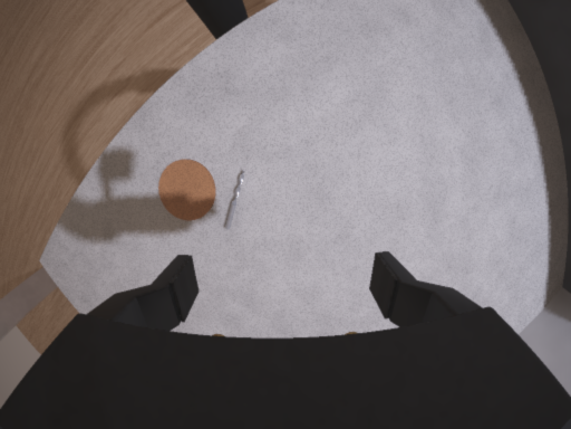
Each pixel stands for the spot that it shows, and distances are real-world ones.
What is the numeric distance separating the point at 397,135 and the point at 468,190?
0.555 feet

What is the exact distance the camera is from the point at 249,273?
374 millimetres

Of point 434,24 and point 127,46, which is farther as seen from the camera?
point 127,46

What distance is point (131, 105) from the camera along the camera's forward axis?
1.06m

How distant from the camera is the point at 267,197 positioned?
33.7 cm

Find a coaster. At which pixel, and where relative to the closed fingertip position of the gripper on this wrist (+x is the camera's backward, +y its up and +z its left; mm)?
[186,189], offset (-208, 66, 139)

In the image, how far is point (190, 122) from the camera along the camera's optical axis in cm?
30.3

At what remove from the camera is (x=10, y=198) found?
3.919ft

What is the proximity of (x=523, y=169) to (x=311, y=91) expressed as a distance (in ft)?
1.46

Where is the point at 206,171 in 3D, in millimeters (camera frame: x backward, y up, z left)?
(-321, 59, 108)

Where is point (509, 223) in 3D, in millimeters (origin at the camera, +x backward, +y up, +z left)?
(-352, -19, -456)

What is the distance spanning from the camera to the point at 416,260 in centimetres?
37.1

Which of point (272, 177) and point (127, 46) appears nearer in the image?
point (272, 177)

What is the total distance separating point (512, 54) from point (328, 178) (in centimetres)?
45.8

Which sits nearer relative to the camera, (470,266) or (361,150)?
(361,150)

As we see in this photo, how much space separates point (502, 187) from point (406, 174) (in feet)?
0.75

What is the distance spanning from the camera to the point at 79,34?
34.09 inches

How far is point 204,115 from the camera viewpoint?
0.986ft
